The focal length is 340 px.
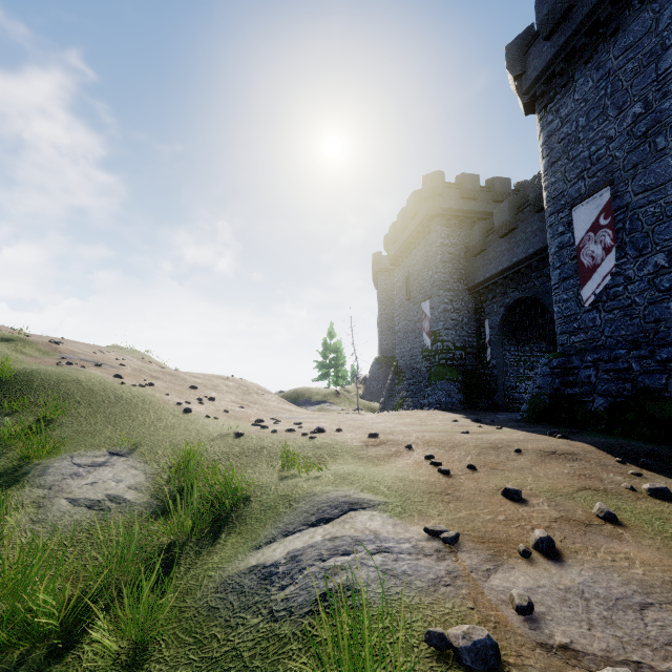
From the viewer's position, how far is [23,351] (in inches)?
543

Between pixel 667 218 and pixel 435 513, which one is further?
pixel 667 218

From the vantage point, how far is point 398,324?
32.4 m

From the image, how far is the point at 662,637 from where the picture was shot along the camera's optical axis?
2.63 m

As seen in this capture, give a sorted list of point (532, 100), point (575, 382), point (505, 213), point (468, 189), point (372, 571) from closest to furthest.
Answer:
point (372, 571) < point (575, 382) < point (532, 100) < point (505, 213) < point (468, 189)

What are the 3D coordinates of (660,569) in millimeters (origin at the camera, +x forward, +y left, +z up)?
(3447, -3334, -2397)

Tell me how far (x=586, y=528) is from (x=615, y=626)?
1.71 meters

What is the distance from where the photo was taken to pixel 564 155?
13.3 metres

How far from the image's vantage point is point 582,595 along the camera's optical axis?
10.0ft

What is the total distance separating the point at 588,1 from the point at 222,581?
64.5 ft

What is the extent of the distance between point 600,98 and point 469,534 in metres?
15.4

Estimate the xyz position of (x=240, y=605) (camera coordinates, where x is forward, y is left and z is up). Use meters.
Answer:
(3.54, 1.00, -2.84)

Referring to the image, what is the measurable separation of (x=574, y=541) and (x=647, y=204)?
36.4 ft

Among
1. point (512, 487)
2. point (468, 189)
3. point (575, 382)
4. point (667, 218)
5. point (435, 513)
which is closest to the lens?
point (435, 513)

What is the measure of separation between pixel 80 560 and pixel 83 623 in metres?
1.07

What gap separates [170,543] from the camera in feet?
16.2

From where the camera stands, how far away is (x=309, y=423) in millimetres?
11547

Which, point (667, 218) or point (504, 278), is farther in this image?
point (504, 278)

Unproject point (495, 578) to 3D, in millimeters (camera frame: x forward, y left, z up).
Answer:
(3279, -1553, -2362)

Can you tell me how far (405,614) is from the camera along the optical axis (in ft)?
9.23

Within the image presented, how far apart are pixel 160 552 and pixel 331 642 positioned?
361 centimetres

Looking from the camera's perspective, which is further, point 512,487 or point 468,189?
point 468,189

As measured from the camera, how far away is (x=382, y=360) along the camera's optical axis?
52.2 m
